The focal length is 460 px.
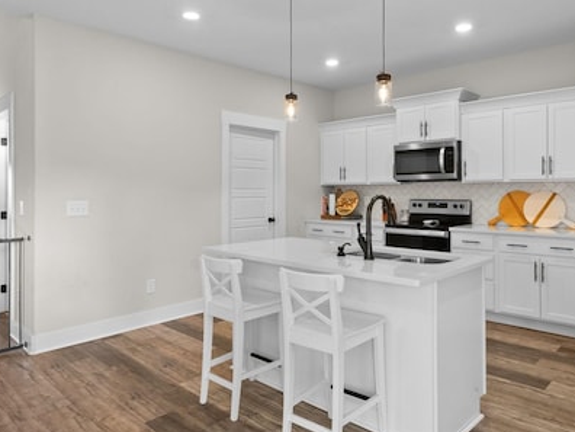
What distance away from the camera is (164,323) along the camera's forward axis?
4.52m

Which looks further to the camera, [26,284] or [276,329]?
[26,284]

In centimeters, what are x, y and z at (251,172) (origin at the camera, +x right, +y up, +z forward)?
(-43, 53, 551)

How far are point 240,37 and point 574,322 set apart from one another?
12.8 ft

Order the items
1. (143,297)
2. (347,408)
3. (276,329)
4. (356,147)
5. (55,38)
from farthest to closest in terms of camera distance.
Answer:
(356,147)
(143,297)
(55,38)
(276,329)
(347,408)

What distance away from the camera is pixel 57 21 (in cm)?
376

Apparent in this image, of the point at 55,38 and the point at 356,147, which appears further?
the point at 356,147

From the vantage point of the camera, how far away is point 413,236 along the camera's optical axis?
502cm

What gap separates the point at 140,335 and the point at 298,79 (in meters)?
3.59

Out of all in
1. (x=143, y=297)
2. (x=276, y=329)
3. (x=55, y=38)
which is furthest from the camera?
(x=143, y=297)

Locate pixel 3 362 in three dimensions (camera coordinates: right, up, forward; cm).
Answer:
(-215, -110, 357)

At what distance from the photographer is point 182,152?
4.69m

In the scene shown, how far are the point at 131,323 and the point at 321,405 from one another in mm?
2275

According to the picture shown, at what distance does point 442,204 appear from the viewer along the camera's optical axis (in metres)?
5.33

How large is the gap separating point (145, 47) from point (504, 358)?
4.16 metres

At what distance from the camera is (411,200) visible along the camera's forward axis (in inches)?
221

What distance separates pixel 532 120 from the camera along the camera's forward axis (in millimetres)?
4381

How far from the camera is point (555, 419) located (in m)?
2.62

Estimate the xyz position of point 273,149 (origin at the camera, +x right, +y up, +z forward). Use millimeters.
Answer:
(-172, 851, 5757)

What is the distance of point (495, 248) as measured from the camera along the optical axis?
174 inches

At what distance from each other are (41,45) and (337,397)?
348 cm

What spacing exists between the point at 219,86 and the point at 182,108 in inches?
22.6

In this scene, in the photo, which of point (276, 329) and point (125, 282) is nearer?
point (276, 329)
